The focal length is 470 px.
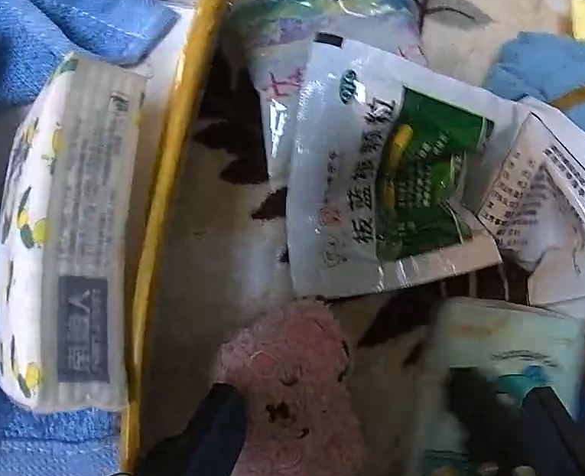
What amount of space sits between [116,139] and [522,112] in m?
0.123

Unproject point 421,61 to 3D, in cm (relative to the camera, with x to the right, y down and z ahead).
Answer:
(4.1, -5.9, 14.5)

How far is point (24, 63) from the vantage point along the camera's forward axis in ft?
0.406

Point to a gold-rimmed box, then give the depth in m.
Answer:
[175,118], 0.103 m

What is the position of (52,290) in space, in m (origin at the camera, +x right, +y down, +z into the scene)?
(-0.045, 0.009, 0.079)

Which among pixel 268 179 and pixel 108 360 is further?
pixel 268 179

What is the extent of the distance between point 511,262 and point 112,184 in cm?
13.7

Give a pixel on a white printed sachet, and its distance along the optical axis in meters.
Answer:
(573, 217), 0.125 meters

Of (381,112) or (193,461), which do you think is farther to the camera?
(381,112)

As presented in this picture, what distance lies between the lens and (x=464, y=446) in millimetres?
124

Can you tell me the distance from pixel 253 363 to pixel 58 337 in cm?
5.6

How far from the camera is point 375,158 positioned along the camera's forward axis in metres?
0.141

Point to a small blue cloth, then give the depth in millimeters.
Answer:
[550,72], 139 millimeters

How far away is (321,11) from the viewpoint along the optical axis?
146mm

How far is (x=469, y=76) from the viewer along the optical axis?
0.165 meters

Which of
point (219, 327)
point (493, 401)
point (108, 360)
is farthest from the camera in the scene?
point (219, 327)

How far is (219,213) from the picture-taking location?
14.6 centimetres

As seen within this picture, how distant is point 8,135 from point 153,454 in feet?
0.357

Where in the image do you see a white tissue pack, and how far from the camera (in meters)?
(68,240), 0.082 meters

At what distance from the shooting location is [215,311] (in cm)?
14.3

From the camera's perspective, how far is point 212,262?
0.144 m
